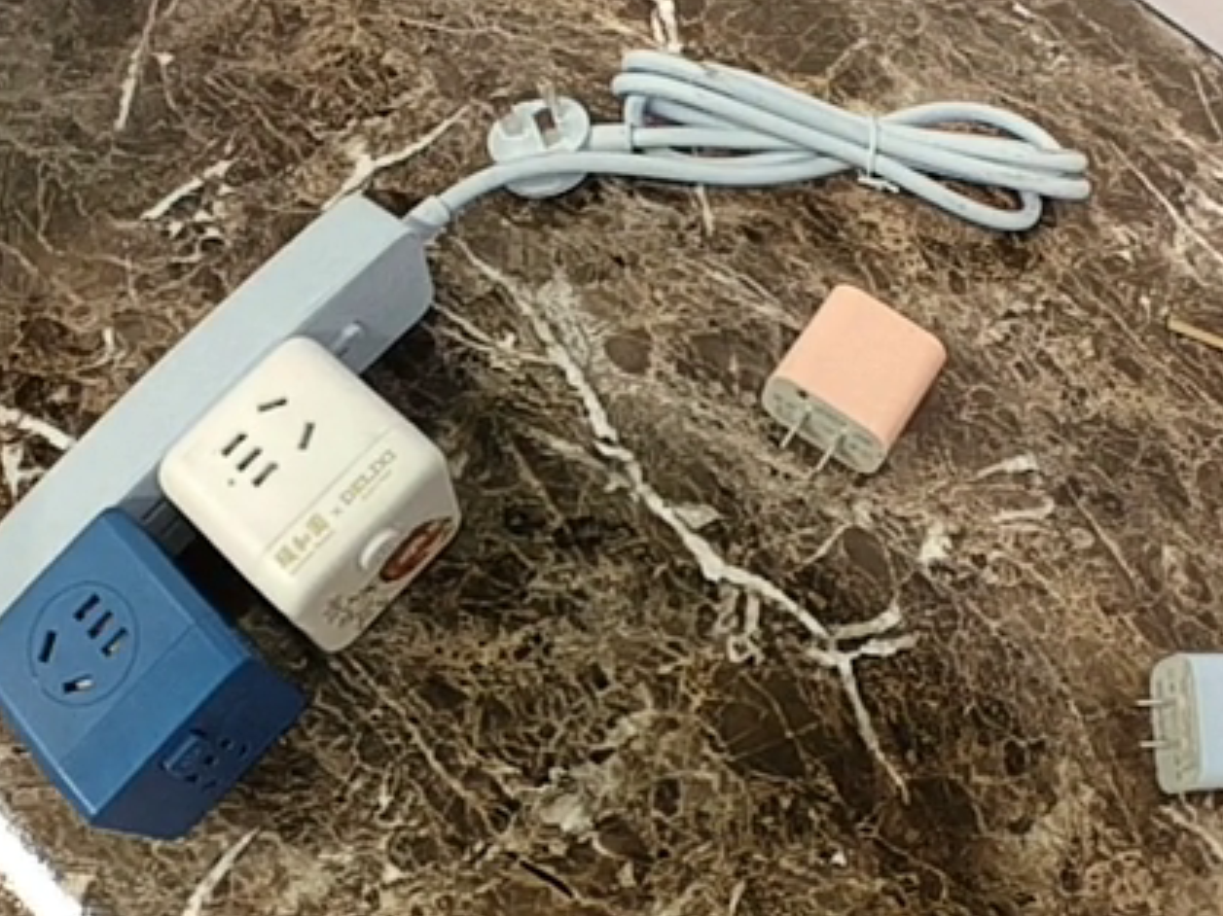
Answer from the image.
Is the pink plug block at (862, 369) too wide to fit in a gripper that opens to 100 mm? Write 1 for yes and 0 for no. Answer: 0
To bring the pale blue power strip at (348, 287) to the pink plug block at (862, 369), should the robot move it toward the left or the right side of the image? Answer: Right.
With the white plug at (322, 494) as the reference, is the pink plug block at (862, 369) to its left or right in the image? Answer: Right.
From the pale blue power strip at (348, 287), is the white plug at (322, 494) down or up in the frame? Answer: Down.
